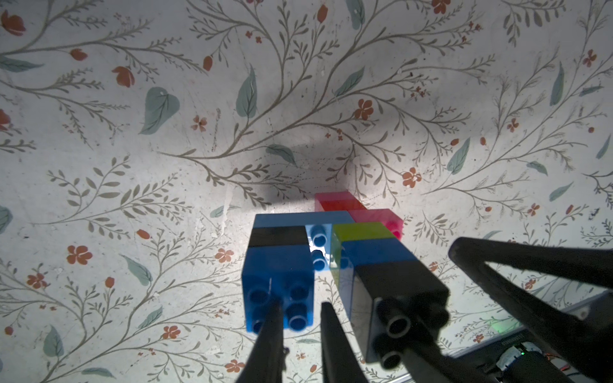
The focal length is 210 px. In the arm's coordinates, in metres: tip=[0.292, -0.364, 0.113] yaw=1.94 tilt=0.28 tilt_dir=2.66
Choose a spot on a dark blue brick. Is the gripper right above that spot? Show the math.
Dark blue brick: pixel (279, 275)
Going straight down, the gripper lands at: (306, 313)
Error right in the picture ~ -0.011 m
Error up in the picture ~ 0.019 m
Picture right, in the arm's axes = (cos(yaw), sin(yaw)) = (cos(1.94), sin(1.94)) = (-0.361, 0.933)
Picture up, in the arm's axes = (-sin(yaw), cos(yaw)) = (-0.933, -0.361)
Move = error right * picture right + error up * picture up = -0.011 * (-0.361, 0.933) + 0.019 * (-0.933, -0.361) = (-0.014, -0.017) m
Goal = tip + move = (0.292, -0.364) + (-0.014, -0.017) = (0.278, -0.381) m
Distance to move = sqrt((-0.014)**2 + (-0.017)**2) = 0.022 m
Lined up (within 0.02 m)? 0.022 >= 0.02, so no
